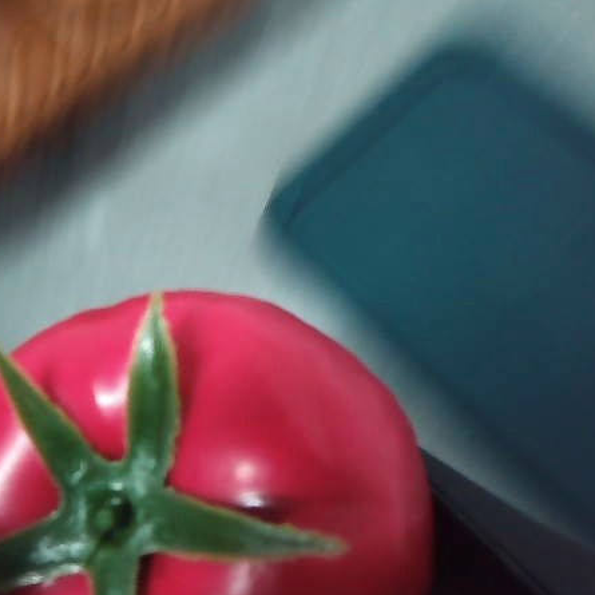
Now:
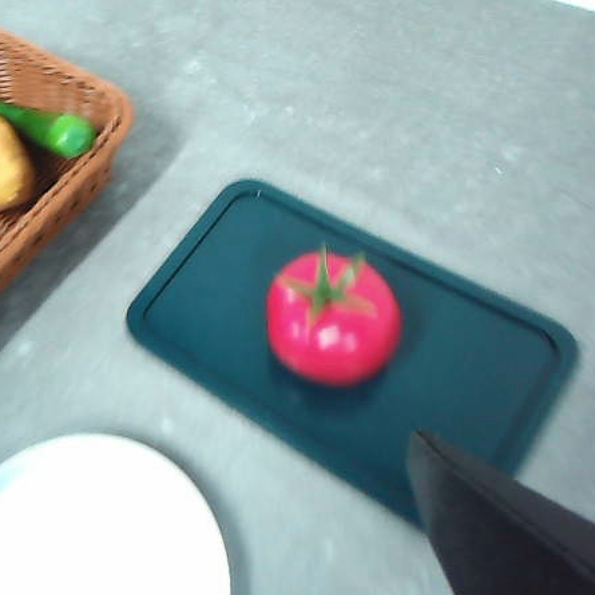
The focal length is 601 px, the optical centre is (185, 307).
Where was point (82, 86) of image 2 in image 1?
out of view
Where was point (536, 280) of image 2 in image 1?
out of view
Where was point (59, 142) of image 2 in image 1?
out of view
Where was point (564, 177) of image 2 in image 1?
out of view
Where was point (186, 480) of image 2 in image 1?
hidden
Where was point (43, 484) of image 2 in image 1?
hidden
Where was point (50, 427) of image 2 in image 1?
hidden
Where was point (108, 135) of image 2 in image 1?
out of view
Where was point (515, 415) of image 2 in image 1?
out of view
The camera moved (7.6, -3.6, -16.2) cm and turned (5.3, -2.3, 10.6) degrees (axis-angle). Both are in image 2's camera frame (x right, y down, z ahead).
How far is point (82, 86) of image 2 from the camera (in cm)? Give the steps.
Same point in image 1: out of view, so can't triangulate
Depth by eye: about 46.4 cm
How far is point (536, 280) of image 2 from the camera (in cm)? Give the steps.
Same point in image 1: out of view, so can't triangulate
Depth by eye: about 41.0 cm
